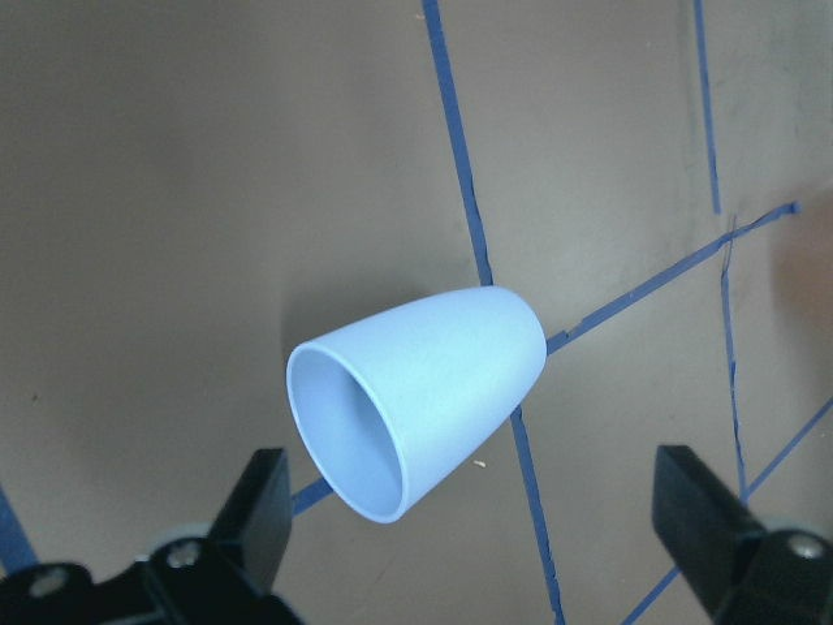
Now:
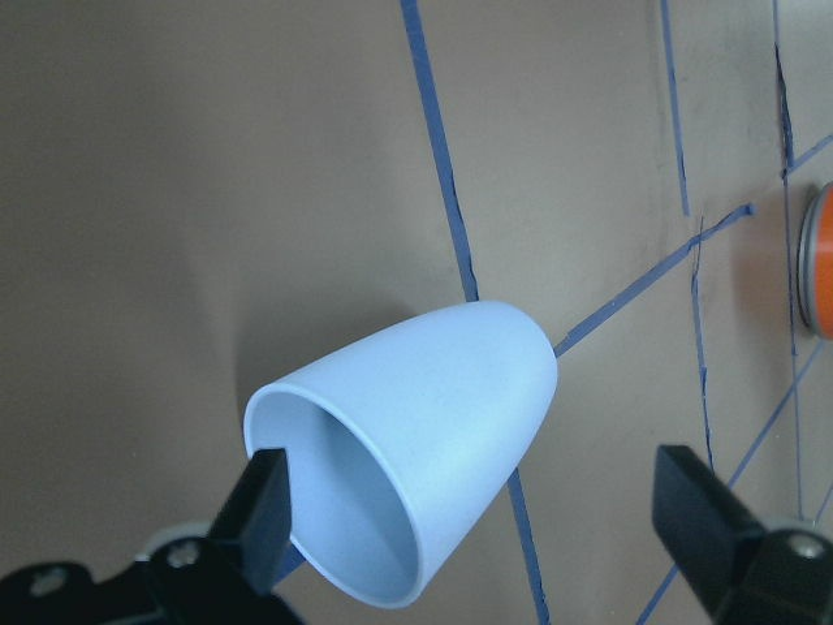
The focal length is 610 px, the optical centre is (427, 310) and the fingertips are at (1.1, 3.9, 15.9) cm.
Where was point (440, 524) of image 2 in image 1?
[424, 458]
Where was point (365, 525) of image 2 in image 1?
[375, 458]
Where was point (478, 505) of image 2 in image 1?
[459, 448]
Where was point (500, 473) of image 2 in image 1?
[481, 425]
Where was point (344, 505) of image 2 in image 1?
[358, 441]
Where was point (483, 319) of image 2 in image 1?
[480, 302]
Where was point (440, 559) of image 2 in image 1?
[427, 485]
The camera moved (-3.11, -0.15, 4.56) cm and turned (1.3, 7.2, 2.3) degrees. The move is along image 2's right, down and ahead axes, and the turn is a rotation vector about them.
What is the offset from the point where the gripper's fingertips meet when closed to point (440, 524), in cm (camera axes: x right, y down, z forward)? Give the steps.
Same point in image 1: (424, 458)
Lens distortion: small
Corrected for the turn = (424, 458) rotated by (-1.3, -7.2, -2.3) degrees = (353, 476)
Shift in x = 353 - 440 = -87 px
Pixels from centre = 353 - 427 = -74 px
Depth = (focal length × move right - pixels from centre × move ahead) / shift = (610 × (-3.11) - (-74) × 4.56) / (-87) = (-1897.1 - (-337.44)) / (-87) = -1559.66 / (-87) = 17.9 cm
Right of the camera = (x - centre x) × depth / focal length = (440 - 427) × 17.9 / 610 = 0.4 cm
Down from the camera = (y - centre y) × depth / focal length = (524 - 310) × 17.9 / 610 = 6.3 cm
From the fingertips = (right, down, depth) - fingertips = (0.4, 6.3, 17.9) - (1.1, 3.9, 15.9) = (-0.7, 2.4, 2.0) cm
Would closing now pinch that exact spot? no
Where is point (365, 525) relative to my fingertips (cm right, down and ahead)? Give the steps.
Same point in image 1: (375, 458)
Lens distortion: small
Corrected for the turn = (375, 458) rotated by (-1.3, -7.2, -2.3) degrees = (302, 479)
Shift in x = 302 - 365 = -63 px
Pixels from centre = 302 - 427 = -125 px
Depth = (focal length × move right - pixels from centre × move ahead) / shift = (610 × (-3.11) - (-125) × 4.56) / (-63) = (-1897.1 - (-570)) / (-63) = -1327.1 / (-63) = 21.1 cm
Right of the camera = (x - centre x) × depth / focal length = (365 - 427) × 21.1 / 610 = -2.1 cm
Down from the camera = (y - centre y) × depth / focal length = (525 - 310) × 21.1 / 610 = 7.4 cm
From the fingertips = (right, down, depth) - fingertips = (-2.1, 7.4, 21.1) - (1.1, 3.9, 15.9) = (-3.2, 3.5, 5.2) cm
Would closing now pinch that exact spot? no
